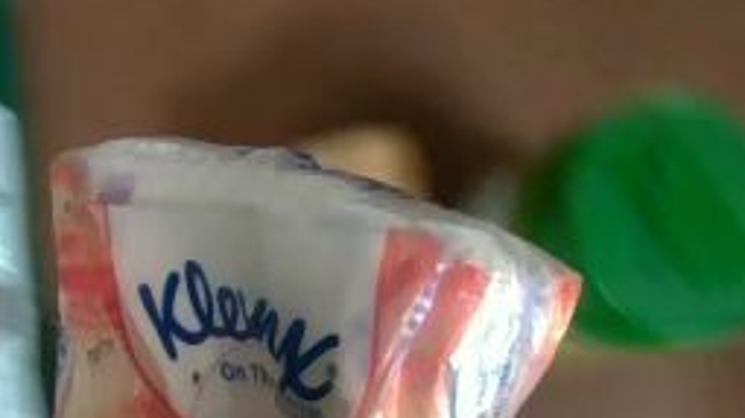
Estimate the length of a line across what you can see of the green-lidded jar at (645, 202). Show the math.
True size ≈ 6.6 cm
Endpoints: (597, 124), (729, 338)
Size in pixels = sqrt((729 - 597)^2 + (338 - 124)^2) = 251 px
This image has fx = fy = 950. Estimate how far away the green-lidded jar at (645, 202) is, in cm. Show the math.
Distance from the camera = focal length * true size / size in pixels = 950 * 6.6 / 251 = 25.0 cm
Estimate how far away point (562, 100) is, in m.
0.340
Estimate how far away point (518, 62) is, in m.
0.338
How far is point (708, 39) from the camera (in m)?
0.362
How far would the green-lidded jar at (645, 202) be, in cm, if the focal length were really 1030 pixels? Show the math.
Distance from the camera = focal length * true size / size in pixels = 1030 * 6.6 / 251 = 27.1 cm
